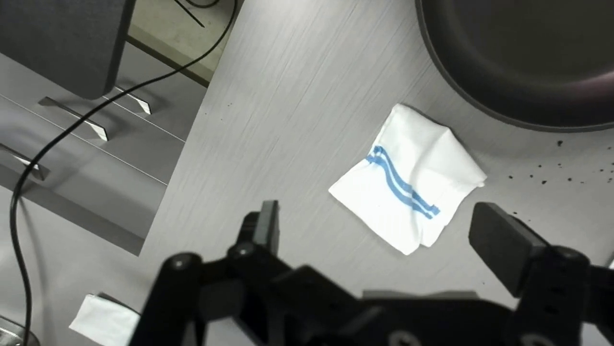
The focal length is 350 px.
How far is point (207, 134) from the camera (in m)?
0.484
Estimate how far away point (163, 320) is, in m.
0.087
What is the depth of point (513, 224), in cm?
13.5
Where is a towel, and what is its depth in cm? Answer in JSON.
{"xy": [404, 189], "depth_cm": 46.3}
